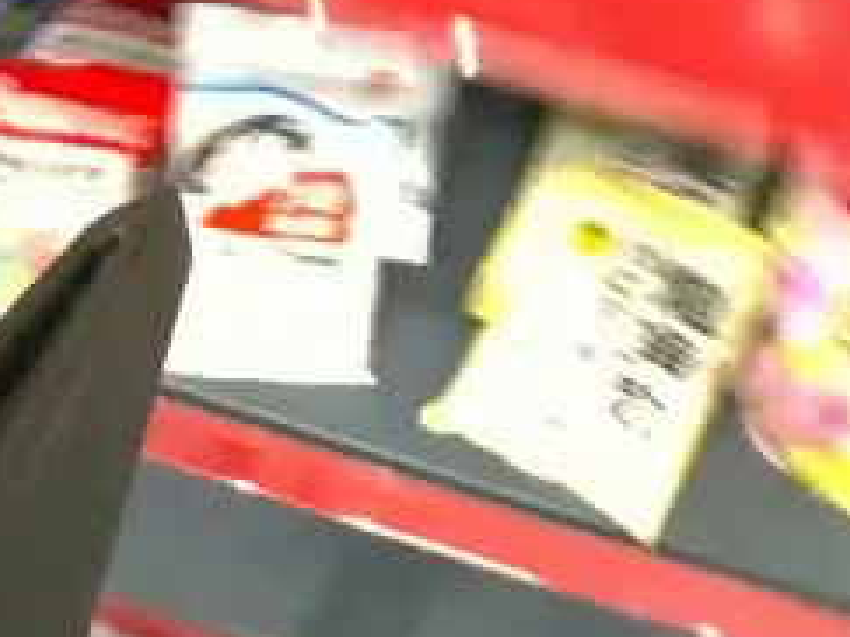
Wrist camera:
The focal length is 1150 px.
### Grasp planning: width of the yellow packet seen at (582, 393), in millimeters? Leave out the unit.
124

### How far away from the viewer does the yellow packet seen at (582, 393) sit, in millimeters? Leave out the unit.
618

